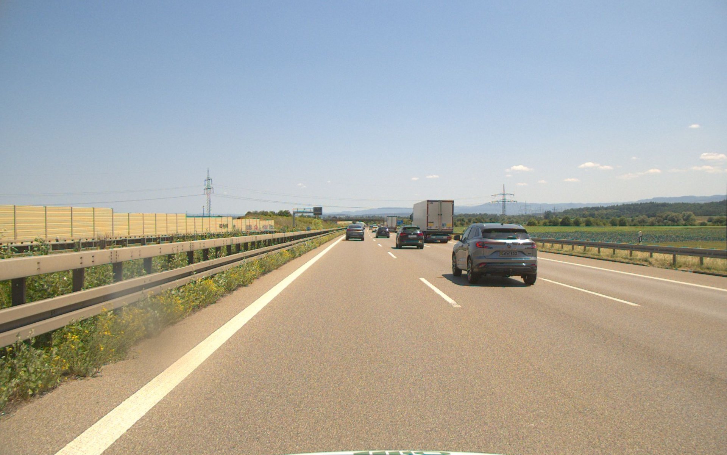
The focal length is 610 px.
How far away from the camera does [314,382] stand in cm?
610

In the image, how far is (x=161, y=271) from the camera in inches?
400

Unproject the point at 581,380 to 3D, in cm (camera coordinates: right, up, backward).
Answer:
(216, -152, -623)

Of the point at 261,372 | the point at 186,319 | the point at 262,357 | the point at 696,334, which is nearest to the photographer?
the point at 261,372

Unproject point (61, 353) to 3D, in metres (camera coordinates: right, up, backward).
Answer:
(-3.08, -1.23, -6.11)

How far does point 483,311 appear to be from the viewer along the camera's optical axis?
1135 cm

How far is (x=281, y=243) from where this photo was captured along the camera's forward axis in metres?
28.2

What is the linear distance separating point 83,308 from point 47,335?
1.03 metres

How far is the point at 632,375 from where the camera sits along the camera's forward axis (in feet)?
21.3

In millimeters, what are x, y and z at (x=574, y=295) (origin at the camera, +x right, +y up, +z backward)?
(4759, -1575, -14203)

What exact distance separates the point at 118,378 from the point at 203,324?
3228mm

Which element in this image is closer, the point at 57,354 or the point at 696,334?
the point at 57,354

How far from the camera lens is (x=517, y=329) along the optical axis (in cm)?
946

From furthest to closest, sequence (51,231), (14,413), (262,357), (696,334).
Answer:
(51,231) > (696,334) > (262,357) > (14,413)

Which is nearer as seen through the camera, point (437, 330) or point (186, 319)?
point (437, 330)

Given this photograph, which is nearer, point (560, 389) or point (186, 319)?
point (560, 389)

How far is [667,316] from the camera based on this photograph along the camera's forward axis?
35.6 ft

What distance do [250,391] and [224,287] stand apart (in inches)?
298

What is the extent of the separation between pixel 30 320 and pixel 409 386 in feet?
12.0

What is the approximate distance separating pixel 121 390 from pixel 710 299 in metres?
12.6

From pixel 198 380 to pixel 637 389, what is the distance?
432cm

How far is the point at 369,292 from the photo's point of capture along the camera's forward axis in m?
14.2

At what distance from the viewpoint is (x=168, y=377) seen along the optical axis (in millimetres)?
6202
